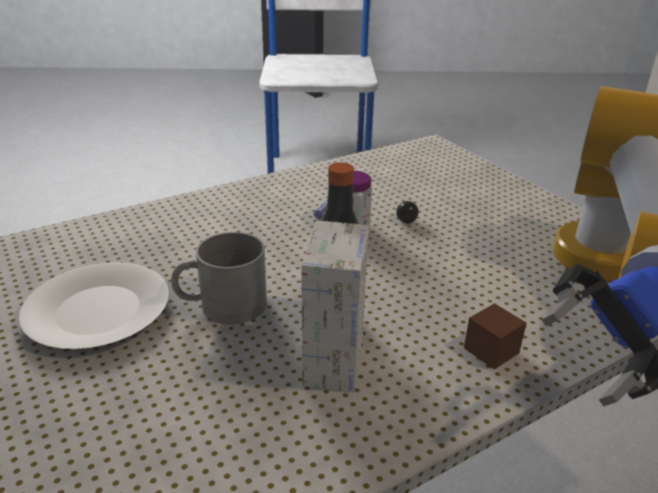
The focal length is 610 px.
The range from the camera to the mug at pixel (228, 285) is 31.4 inches.
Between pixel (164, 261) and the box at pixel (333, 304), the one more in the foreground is the box at pixel (333, 304).
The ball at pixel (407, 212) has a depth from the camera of 41.4 inches.
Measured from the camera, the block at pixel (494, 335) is 29.4 inches away.
